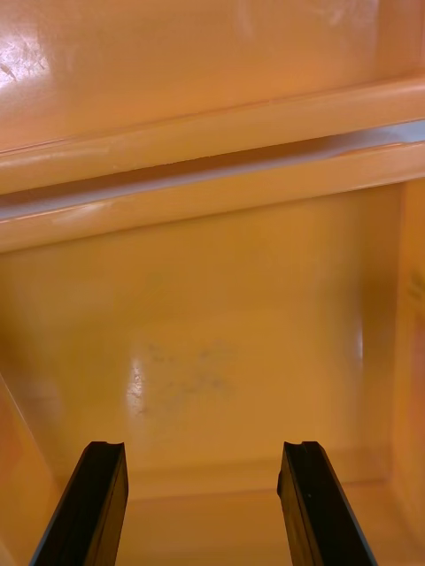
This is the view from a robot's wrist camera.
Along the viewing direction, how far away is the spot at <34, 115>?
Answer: about 0.197 m
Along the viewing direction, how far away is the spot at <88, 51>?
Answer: about 0.184 m
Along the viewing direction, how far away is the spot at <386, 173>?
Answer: about 0.163 m
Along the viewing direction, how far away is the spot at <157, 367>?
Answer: about 0.265 m
